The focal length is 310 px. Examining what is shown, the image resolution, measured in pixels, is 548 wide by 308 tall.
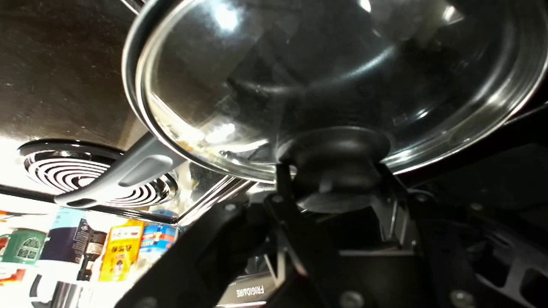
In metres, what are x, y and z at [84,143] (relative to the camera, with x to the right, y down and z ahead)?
(-0.252, -0.015, 0.415)

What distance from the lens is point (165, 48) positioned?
127mm

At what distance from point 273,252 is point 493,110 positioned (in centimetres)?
13.1

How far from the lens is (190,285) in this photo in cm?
8.3

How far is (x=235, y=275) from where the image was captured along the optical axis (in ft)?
0.39

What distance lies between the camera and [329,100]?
158 mm

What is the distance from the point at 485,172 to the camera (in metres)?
0.18

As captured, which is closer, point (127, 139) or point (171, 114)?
point (171, 114)

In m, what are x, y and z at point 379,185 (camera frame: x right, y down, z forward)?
(0.051, 0.015, 0.153)

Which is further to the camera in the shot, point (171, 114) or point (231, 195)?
point (231, 195)

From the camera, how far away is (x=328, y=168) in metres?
0.16

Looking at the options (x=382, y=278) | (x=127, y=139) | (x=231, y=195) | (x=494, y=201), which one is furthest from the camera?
(x=231, y=195)

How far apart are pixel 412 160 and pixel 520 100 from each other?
0.06m

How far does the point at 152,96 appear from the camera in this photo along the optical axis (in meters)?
0.15

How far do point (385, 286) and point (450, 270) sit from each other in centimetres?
1.7

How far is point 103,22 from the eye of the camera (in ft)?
0.80

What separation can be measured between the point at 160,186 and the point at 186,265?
46.5 cm

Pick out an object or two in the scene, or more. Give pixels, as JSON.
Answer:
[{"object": "lid", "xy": [299, 81]}]
